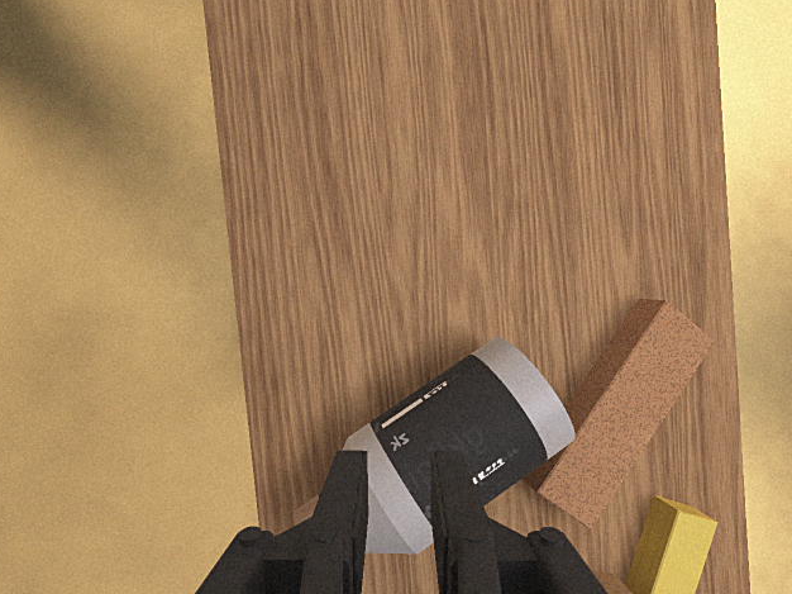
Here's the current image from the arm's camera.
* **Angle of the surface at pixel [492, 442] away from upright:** 83 degrees
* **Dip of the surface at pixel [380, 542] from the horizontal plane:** 38 degrees
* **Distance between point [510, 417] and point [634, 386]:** 8.8cm
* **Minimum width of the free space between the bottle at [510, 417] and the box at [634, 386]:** 1.2cm
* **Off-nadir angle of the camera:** 11 degrees
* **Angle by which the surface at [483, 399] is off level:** 39 degrees
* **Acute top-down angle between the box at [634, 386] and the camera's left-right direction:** 54 degrees
